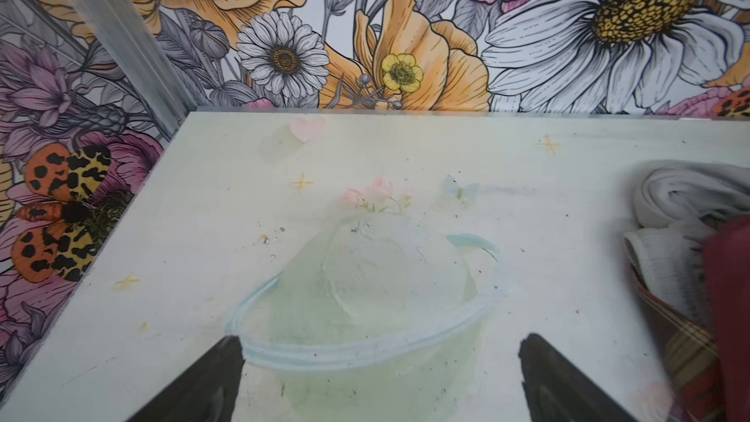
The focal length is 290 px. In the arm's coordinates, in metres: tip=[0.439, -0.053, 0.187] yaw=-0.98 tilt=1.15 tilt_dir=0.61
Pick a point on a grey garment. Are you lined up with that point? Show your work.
Grey garment: at (688, 195)
Going straight down, the gripper lands at: (387, 406)
Offset right in the image ≈ 0.318 m
Offset up in the image ≈ 0.164 m
Image right, in the arm's axes = (cos(yaw), sin(yaw)) = (cos(-0.98), sin(-0.98)) = (0.557, -0.830)
Image up, in the arm's axes = (-sin(yaw), cos(yaw)) = (0.830, 0.557)
Move = offset right × image right + offset up × image up = 0.318 × (0.557, -0.830) + 0.164 × (0.830, 0.557) = (0.313, -0.173) m
Target = tip + move = (0.439, -0.053) + (0.313, -0.173) = (0.752, -0.226) m
Distance to move = √(0.313² + (-0.173)²) = 0.358 m
Lined up (within 0.02 m)? 0.358 ≥ 0.02, so no
